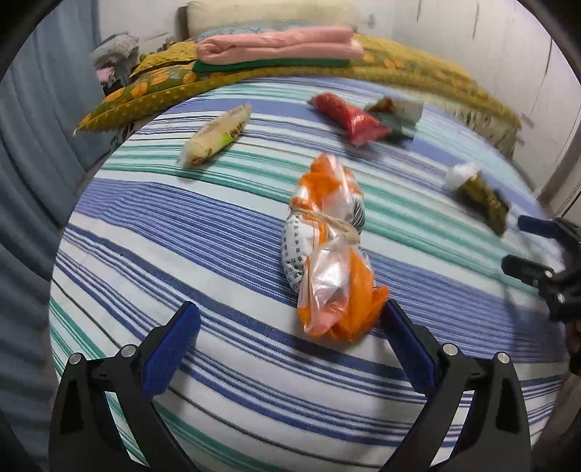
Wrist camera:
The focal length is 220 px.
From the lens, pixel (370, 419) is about 3 in away.
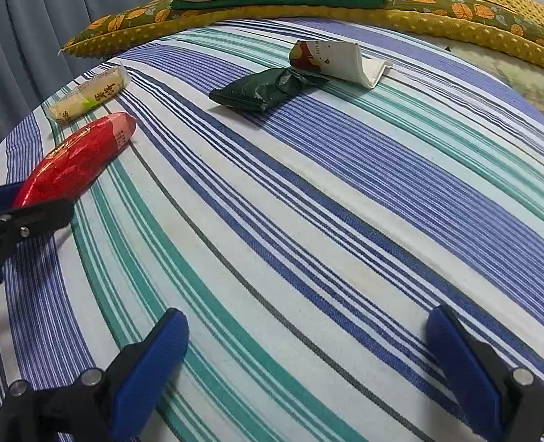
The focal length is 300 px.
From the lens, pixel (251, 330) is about 4 in away.
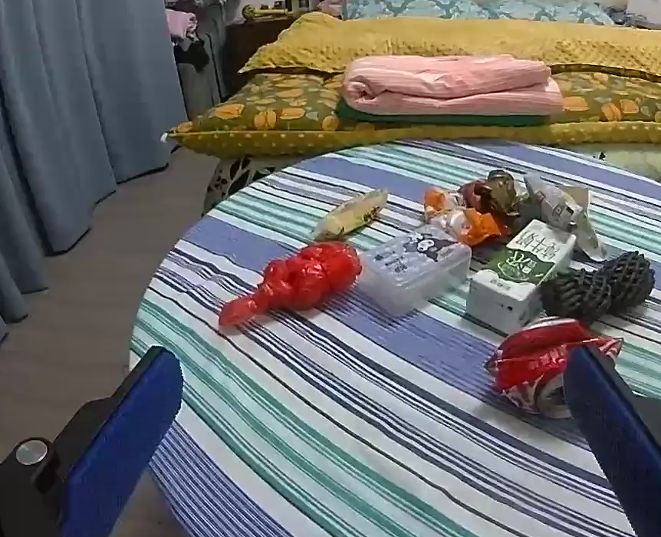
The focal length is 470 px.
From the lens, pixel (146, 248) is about 55 in away.
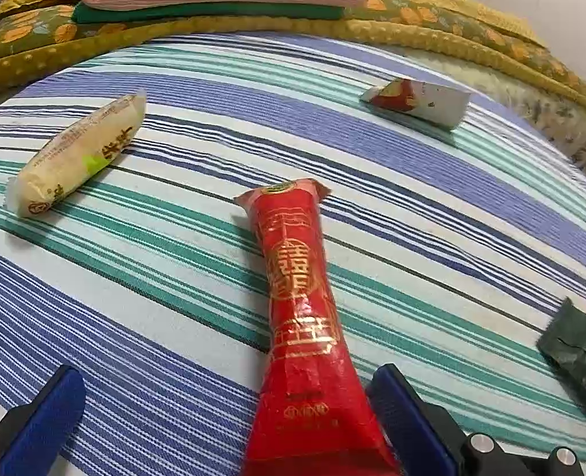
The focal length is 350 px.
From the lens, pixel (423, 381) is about 5 in away.
